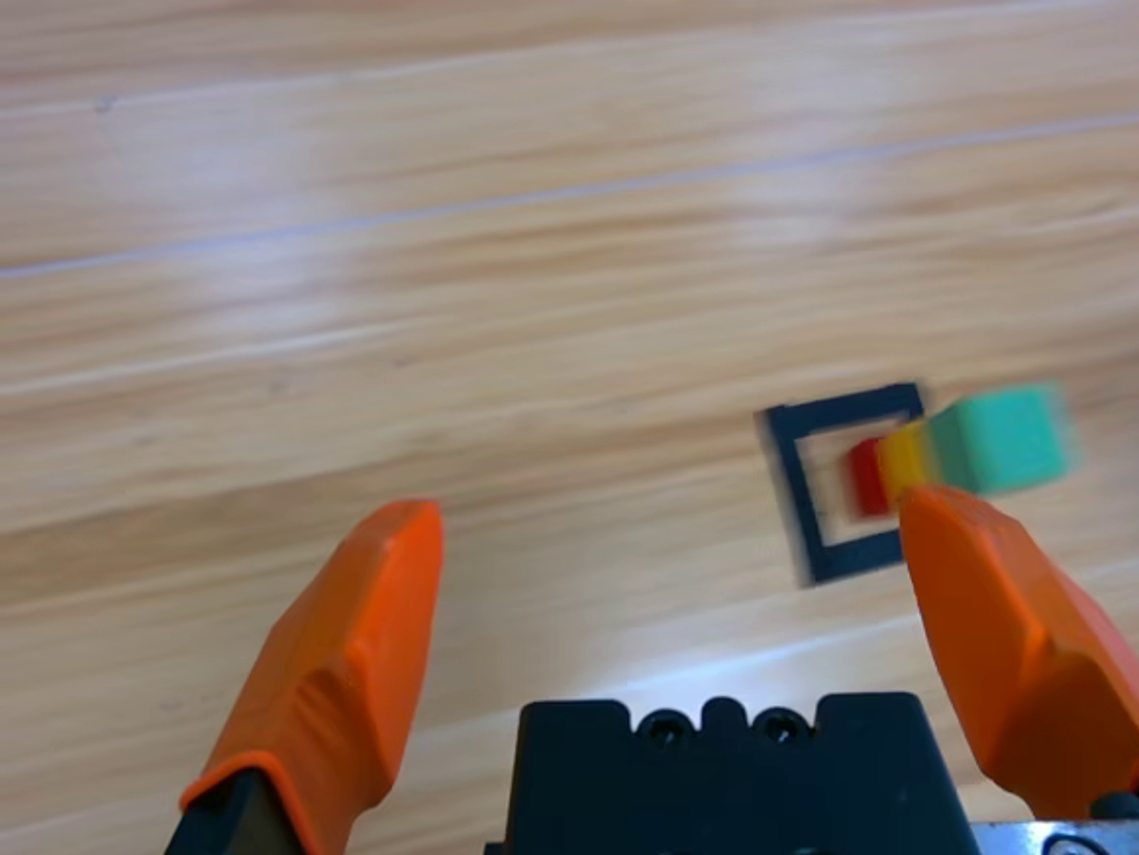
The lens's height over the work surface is 16.1 inches.
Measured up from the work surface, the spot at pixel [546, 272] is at 0.0 inches.
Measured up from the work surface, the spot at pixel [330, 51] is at 0.0 inches.
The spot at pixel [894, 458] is 2.0 inches above the work surface.
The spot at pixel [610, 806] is 13.0 inches above the work surface.
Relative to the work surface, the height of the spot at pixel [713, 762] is 12.9 inches.
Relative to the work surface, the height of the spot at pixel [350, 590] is 11.6 inches.
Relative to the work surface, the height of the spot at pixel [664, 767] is 12.9 inches.
